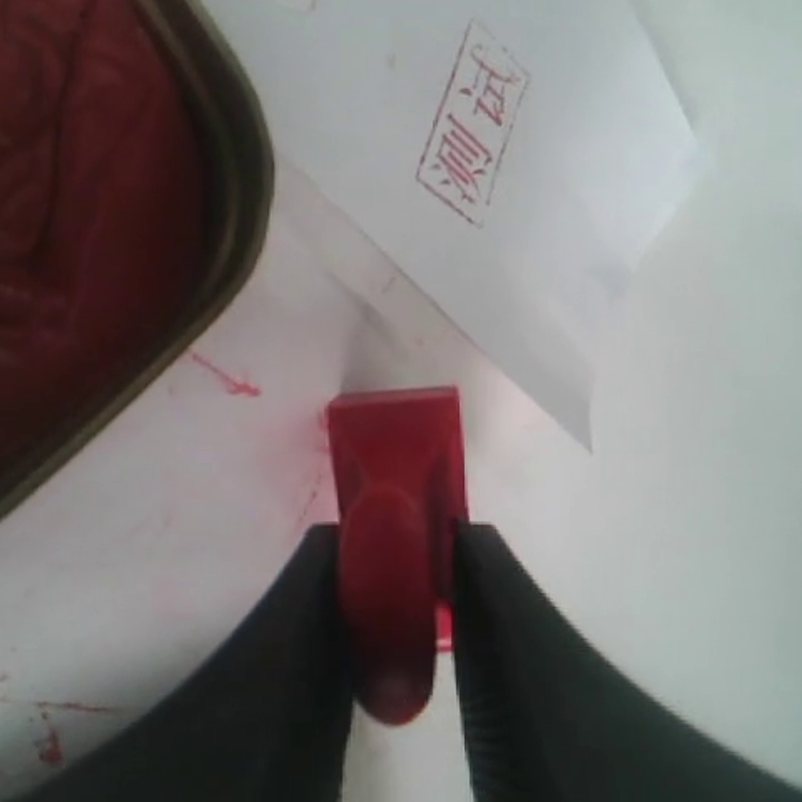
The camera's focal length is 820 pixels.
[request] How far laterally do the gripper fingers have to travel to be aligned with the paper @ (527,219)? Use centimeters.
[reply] Right by 2.8 cm.
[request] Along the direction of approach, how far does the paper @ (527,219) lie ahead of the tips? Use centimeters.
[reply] 7.7 cm.
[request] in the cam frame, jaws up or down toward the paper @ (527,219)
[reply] Up.
